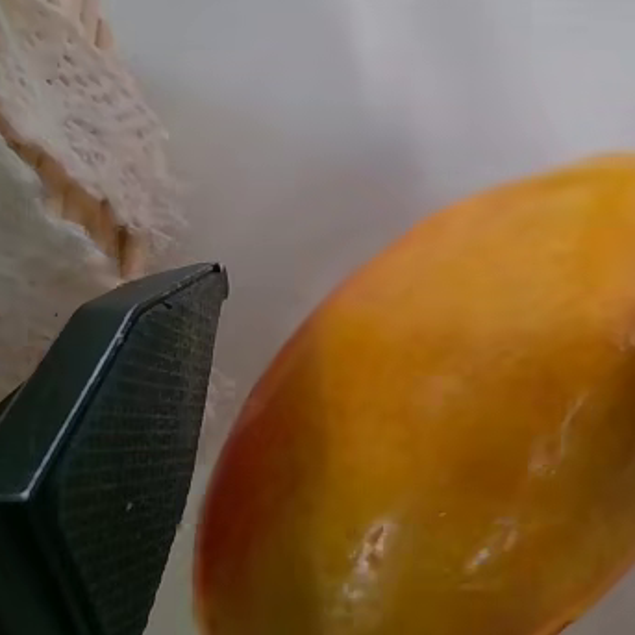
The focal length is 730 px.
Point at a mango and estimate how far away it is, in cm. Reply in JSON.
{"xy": [510, 400], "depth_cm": 8.2}
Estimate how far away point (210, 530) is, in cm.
8.6
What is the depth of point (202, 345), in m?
0.083
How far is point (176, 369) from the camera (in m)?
0.077
